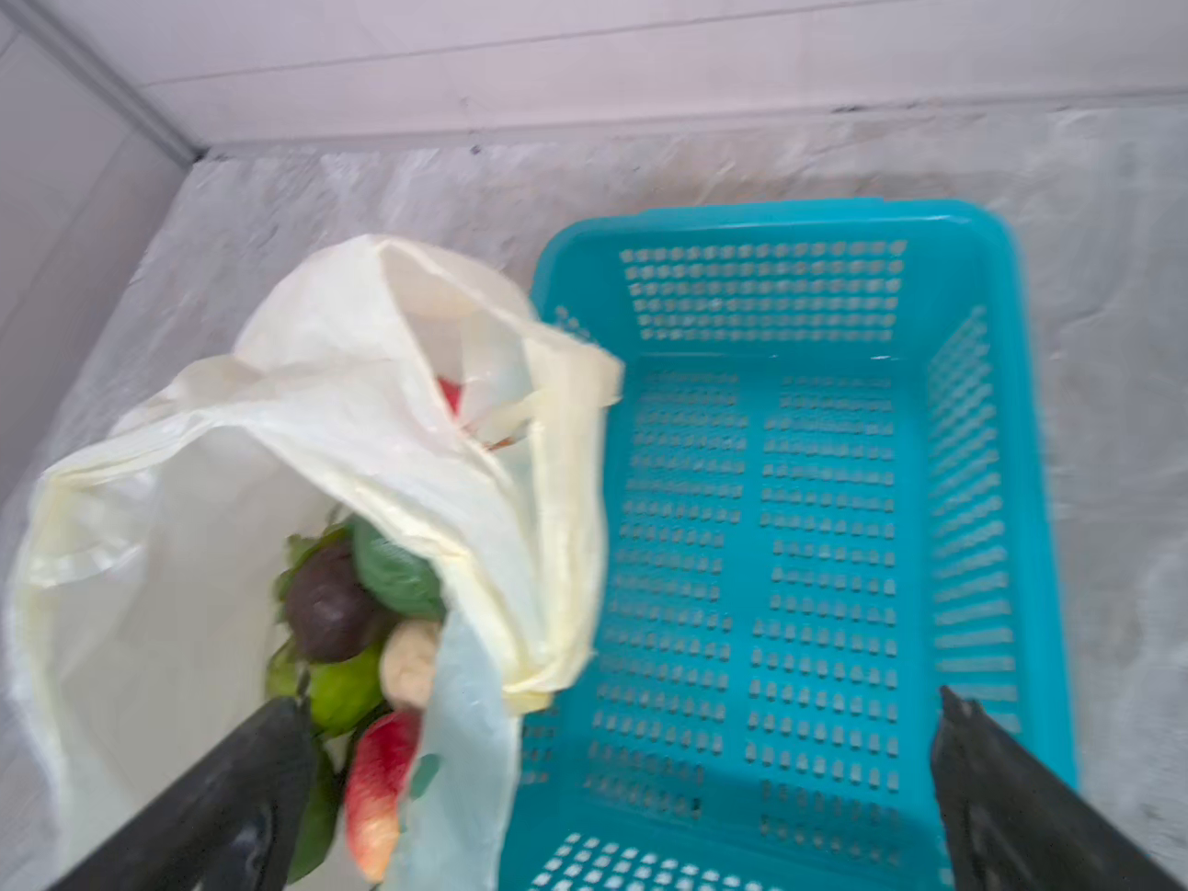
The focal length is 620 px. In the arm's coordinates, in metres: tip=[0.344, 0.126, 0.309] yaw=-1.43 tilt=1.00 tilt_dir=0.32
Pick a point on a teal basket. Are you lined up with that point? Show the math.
Teal basket: pixel (828, 578)
Going straight down, the gripper lands at: (770, 732)
Error right in the image: about 0.041 m
Error up in the image: about 0.073 m
Image right, in the arm's axes = (cos(yaw), sin(yaw)) = (cos(-1.43), sin(-1.43)) = (0.140, -0.990)
Image up, in the arm's axes = (-sin(yaw), cos(yaw)) = (0.990, 0.140)
Move = error right * image right + error up * image up = 0.041 * (0.140, -0.990) + 0.073 * (0.990, 0.140) = (0.078, -0.030) m
Goal = tip + move = (0.344, 0.126) + (0.078, -0.030) = (0.422, 0.096) m
Distance to move = sqrt(0.078^2 + (-0.030)^2) = 0.084 m
Lined up (within 0.02 m)? 0.084 >= 0.02, so no
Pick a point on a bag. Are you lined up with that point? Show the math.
Bag: pixel (302, 425)
Going straight down, the gripper lands at: (770, 732)
Error right in the image: about -0.132 m
Error up in the image: about 0.082 m
Image right, in the arm's axes = (cos(yaw), sin(yaw)) = (cos(-1.43), sin(-1.43)) = (0.140, -0.990)
Image up, in the arm's axes = (-sin(yaw), cos(yaw)) = (0.990, 0.140)
Move = error right * image right + error up * image up = -0.132 * (0.140, -0.990) + 0.082 * (0.990, 0.140) = (0.063, 0.142) m
Goal = tip + move = (0.344, 0.126) + (0.063, 0.142) = (0.407, 0.268) m
Distance to move = sqrt(0.063^2 + 0.142^2) = 0.155 m
Lined up (within 0.02 m)? 0.155 >= 0.02, so no
